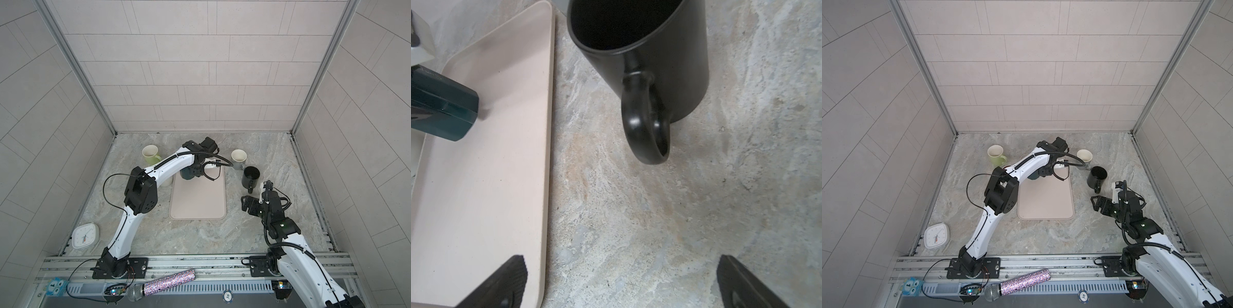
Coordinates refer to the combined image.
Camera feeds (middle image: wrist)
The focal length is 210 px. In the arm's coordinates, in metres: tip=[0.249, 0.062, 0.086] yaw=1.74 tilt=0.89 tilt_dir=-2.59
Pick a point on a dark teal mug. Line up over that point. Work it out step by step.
Dark teal mug: pixel (432, 105)
Going straight down, the gripper lands at: (665, 248)
Error right in the picture ≈ -0.272 m
Error up in the picture ≈ 0.151 m
Picture right, in the arm's axes = (cos(yaw), sin(yaw)) = (cos(1.74), sin(1.74)) = (-0.168, 0.986)
Picture up, in the arm's axes = (-sin(yaw), cos(yaw)) = (-0.986, -0.168)
Move = error right * picture right + error up * picture up = -0.272 * (-0.168, 0.986) + 0.151 * (-0.986, -0.168) = (-0.103, -0.294) m
New position = tip + move = (0.249, 0.062) + (-0.103, -0.294) = (0.146, -0.232) m
Length of the move = sqrt((-0.103)^2 + (-0.294)^2) = 0.312 m
Already lined up (within 0.02 m)? 0.312 >= 0.02, so no
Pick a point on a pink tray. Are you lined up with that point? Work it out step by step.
Pink tray: pixel (480, 191)
Going straight down, the gripper lands at: (665, 248)
Error right in the picture ≈ -0.243 m
Error up in the picture ≈ 0.056 m
Picture right, in the arm's axes = (cos(yaw), sin(yaw)) = (cos(1.74), sin(1.74)) = (-0.168, 0.986)
Picture up, in the arm's axes = (-sin(yaw), cos(yaw)) = (-0.986, -0.168)
Move = error right * picture right + error up * picture up = -0.243 * (-0.168, 0.986) + 0.056 * (-0.986, -0.168) = (-0.014, -0.249) m
New position = tip + move = (0.249, 0.062) + (-0.014, -0.249) = (0.235, -0.187) m
Length of the move = sqrt((-0.014)^2 + (-0.249)^2) = 0.249 m
Lined up (within 0.02 m)? 0.249 >= 0.02, so no
